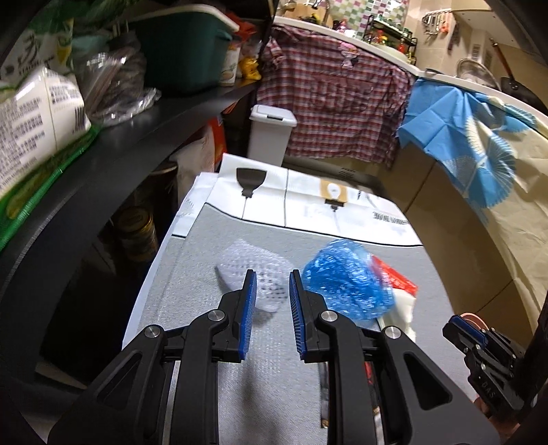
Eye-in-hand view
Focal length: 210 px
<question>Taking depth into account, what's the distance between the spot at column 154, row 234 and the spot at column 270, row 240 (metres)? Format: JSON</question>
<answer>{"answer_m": 0.217}</answer>
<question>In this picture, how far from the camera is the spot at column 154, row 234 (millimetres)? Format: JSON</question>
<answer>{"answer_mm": 342}</answer>
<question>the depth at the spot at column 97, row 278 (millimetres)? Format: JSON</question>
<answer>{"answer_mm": 238}</answer>
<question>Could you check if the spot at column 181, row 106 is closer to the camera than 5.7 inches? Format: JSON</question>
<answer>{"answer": false}</answer>
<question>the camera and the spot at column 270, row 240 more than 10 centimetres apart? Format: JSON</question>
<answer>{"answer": true}</answer>
